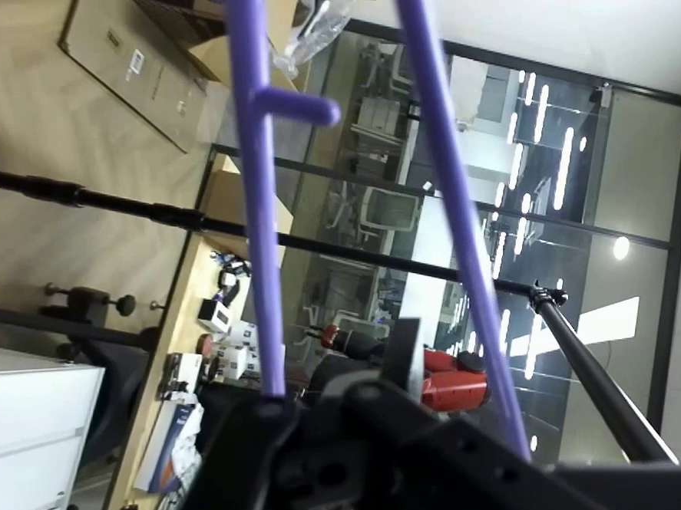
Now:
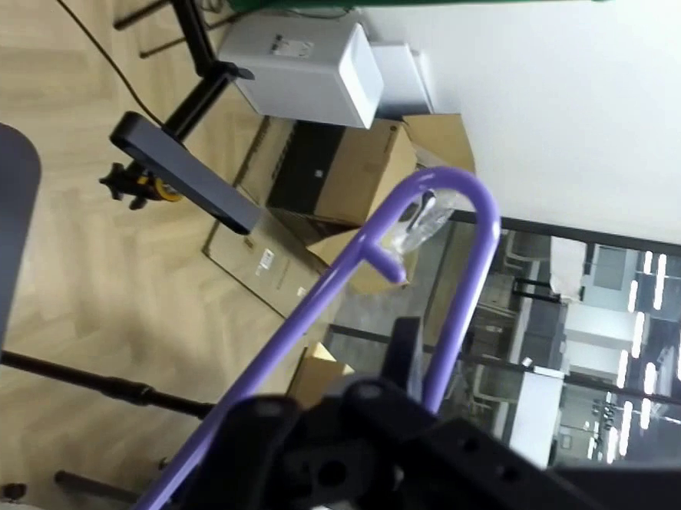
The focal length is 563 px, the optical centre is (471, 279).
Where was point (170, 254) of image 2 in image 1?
[18, 45]
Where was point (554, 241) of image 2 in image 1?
[456, 61]
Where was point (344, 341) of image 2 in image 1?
hidden
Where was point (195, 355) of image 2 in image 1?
[67, 171]
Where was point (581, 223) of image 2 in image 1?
[483, 42]
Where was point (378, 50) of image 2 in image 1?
out of view
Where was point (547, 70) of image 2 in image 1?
out of view
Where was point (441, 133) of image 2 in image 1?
out of view
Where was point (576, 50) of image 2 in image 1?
out of view
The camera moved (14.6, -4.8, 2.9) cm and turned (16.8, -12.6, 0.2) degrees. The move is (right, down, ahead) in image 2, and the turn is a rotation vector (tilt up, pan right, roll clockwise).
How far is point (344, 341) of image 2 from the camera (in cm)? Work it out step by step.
In image 1: hidden, so can't triangulate
Depth ≈ 350.3 cm
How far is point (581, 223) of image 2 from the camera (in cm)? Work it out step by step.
In image 1: (483, 42)
Lens distortion: small
With the camera's turn undone = (483, 42) rotated by (-16.8, 12.6, -0.2) degrees = (604, 216)
Disparity in x = 604 − 581 = 23 px
Pixels from centre = 604 − 471 = 133 px
Depth = (focal length × move right − pixels from centre × move ahead) ÷ disparity = (563 × 14.6 − 133 × 2.9) ÷ 23 = (8219.8 − 385.7) ÷ 23 = 7834.1 ÷ 23 = 340.6 cm
